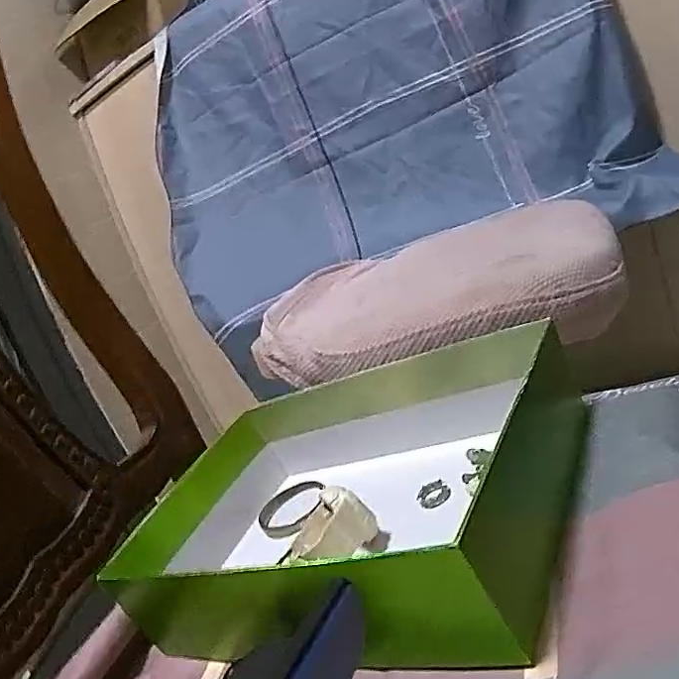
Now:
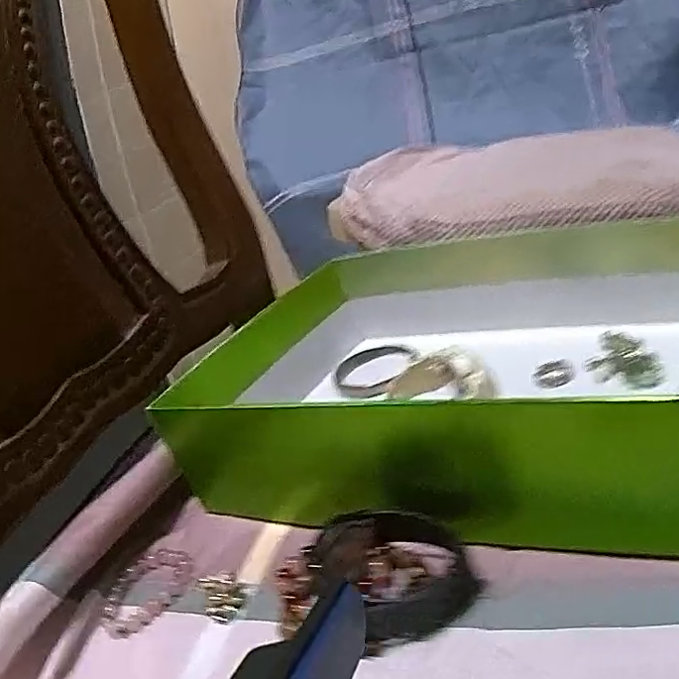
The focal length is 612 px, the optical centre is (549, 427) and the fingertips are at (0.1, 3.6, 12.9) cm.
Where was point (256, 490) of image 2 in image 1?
[197, 635]
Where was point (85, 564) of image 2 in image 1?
out of view
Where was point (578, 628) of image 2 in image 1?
out of view
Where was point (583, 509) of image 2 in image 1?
[422, 636]
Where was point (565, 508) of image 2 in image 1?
[418, 634]
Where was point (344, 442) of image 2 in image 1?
[255, 594]
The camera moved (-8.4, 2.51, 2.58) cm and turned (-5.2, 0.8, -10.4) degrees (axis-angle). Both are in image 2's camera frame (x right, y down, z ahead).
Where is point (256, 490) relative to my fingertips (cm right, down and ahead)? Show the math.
In image 1: (197, 635)
Lens distortion: too large to triangulate
Depth ≈ 27.8 cm
Right of the camera ≈ -14.6 cm
Down from the camera ≈ 3.1 cm
Offset = (right, down, depth) - fingertips = (-14.6, 3.1, 27.8) - (0.1, 3.6, 12.9) = (-14.7, -0.5, 14.9) cm
Between the fingers? no
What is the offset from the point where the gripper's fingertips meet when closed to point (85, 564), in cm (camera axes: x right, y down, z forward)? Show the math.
In image 1: out of view, so can't triangulate
Depth ≈ 24.1 cm
Right of the camera ≈ -23.9 cm
Down from the camera ≈ 7.1 cm
Offset = (right, down, depth) - fingertips = (-23.9, 7.1, 24.1) - (0.1, 3.6, 12.9) = (-24.0, 3.5, 11.2) cm
Between the fingers? no
